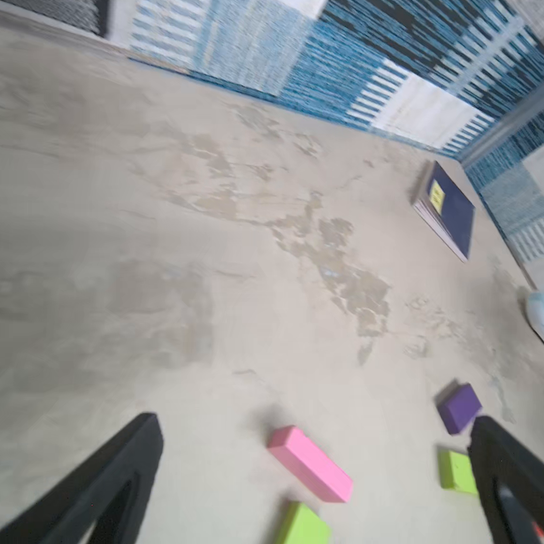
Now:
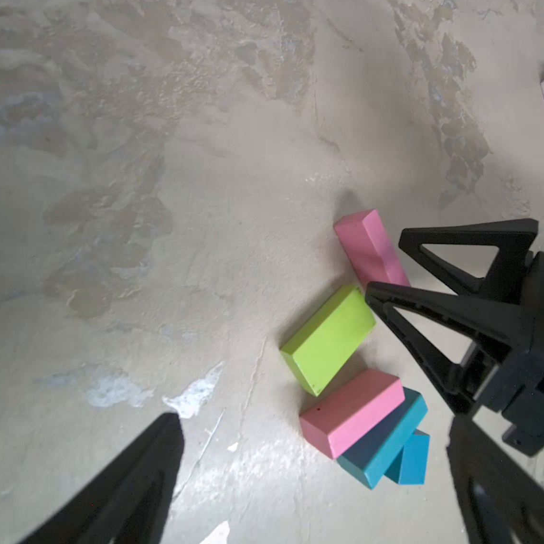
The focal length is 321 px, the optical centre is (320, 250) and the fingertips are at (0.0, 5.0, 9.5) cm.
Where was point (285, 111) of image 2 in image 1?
[198, 369]
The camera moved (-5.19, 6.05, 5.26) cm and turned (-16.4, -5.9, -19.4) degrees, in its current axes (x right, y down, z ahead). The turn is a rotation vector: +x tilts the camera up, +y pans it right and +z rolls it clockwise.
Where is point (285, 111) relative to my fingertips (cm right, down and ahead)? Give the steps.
Match in image 1: (198, 369)
Lens distortion: small, but non-square pixels can throw off triangulation
Depth by eye ~ 19.2 cm
Right of the camera ~ -2.1 cm
Down from the camera ~ -7.8 cm
Offset = (right, down, depth) - fingertips = (-2.1, -7.8, 19.2) - (0.0, 5.0, 9.5) = (-2.1, -12.8, 9.7) cm
Is that point where the fingertips would close? no
